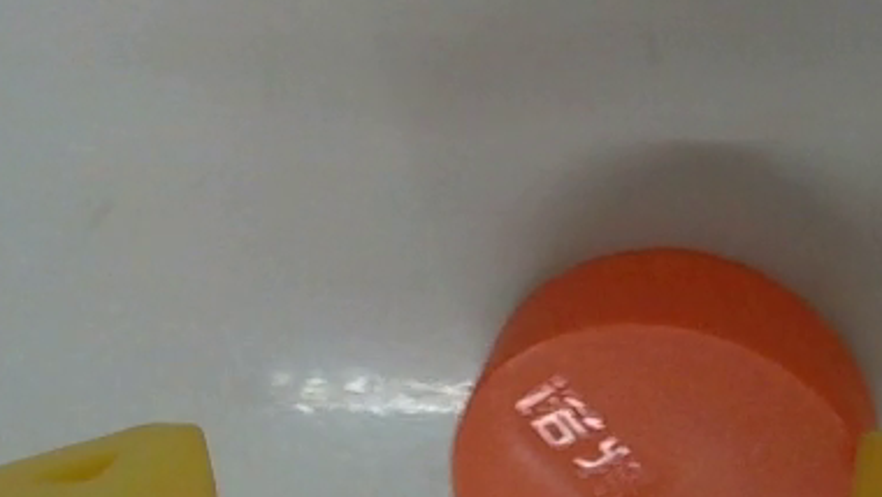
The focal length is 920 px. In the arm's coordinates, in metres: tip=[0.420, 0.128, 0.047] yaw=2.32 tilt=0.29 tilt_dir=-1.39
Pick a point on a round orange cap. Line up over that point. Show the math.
Round orange cap: at (664, 421)
Going straight down, the gripper lands at: (555, 406)
Error right in the image ≈ 0.013 m
Error up in the image ≈ 0.000 m
Image right, in the arm's axes = (cos(yaw), sin(yaw)) = (cos(2.32), sin(2.32)) = (-0.681, 0.732)
Image up, in the arm's axes = (-sin(yaw), cos(yaw)) = (-0.732, -0.681)
Move = error right · image right + error up · image up = 0.013 · (-0.681, 0.732) + 0.000 · (-0.732, -0.681) = (-0.009, 0.010) m
Goal = tip + move = (0.420, 0.128) + (-0.009, 0.010) = (0.411, 0.138) m
Distance to move = √((-0.009)² + 0.010²) = 0.013 m
Lined up before moving (within 0.02 m)? 0.013 < 0.02, so yes
